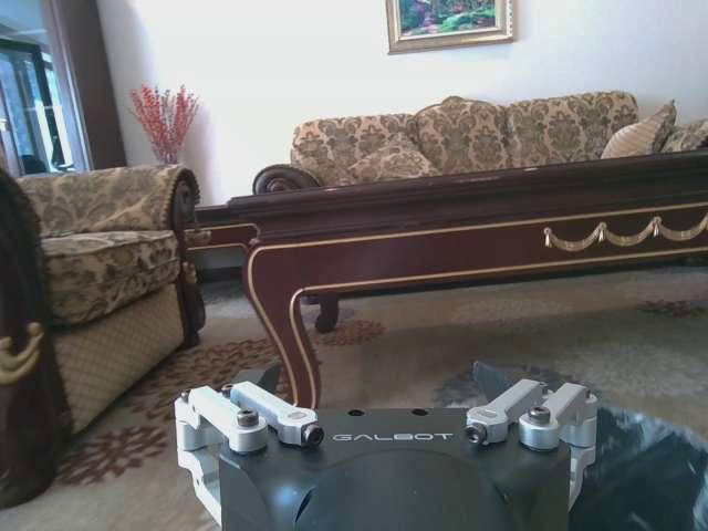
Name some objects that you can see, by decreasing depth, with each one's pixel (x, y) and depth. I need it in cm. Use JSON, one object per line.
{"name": "gold framed painting", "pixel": [414, 25], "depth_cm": 273.8}
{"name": "red dried flower", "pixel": [166, 118], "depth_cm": 273.3}
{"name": "floral upholstered sofa", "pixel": [455, 135], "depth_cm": 255.9}
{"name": "beige throw pillow", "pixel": [399, 158], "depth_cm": 240.2}
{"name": "beige throw pillow", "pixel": [647, 136], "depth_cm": 212.0}
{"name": "floral upholstered armchair", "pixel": [97, 284], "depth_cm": 96.9}
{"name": "dark wooden coffee table", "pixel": [325, 243], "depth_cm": 88.0}

